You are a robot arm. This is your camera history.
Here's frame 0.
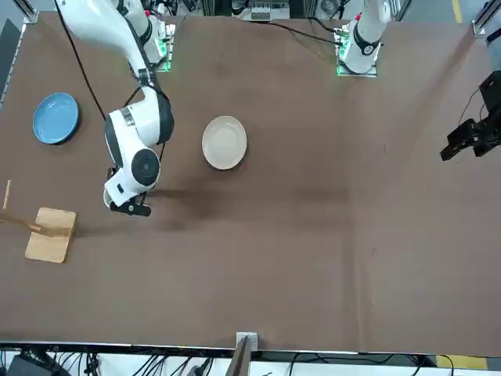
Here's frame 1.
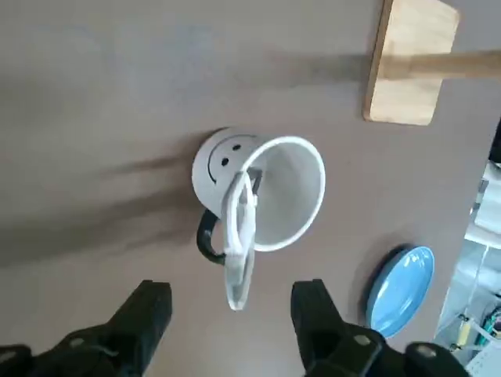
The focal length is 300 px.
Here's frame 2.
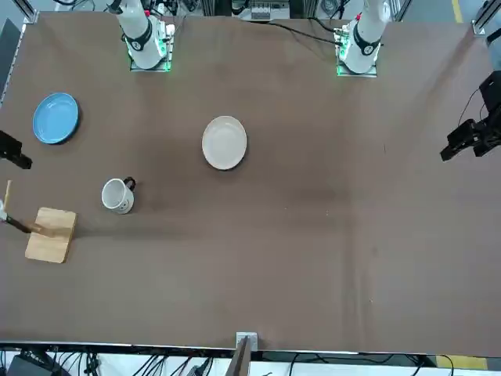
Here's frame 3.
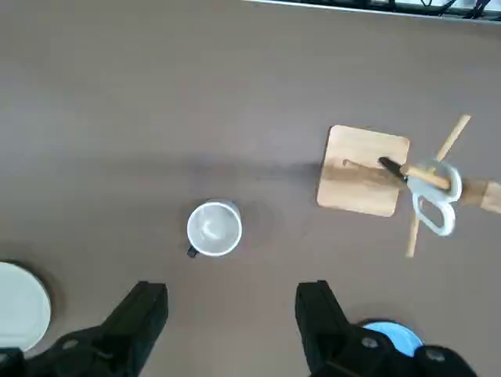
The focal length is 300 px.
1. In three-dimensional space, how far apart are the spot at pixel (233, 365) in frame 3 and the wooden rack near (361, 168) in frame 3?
about 49.8 cm
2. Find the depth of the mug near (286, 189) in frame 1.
about 29.5 cm
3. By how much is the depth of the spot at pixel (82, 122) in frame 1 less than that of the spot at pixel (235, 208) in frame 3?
34.5 cm
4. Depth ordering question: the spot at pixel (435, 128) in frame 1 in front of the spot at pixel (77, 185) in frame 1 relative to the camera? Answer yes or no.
no
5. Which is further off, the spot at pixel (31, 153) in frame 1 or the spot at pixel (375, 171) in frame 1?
the spot at pixel (375, 171) in frame 1
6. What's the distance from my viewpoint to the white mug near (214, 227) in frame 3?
about 60.4 cm
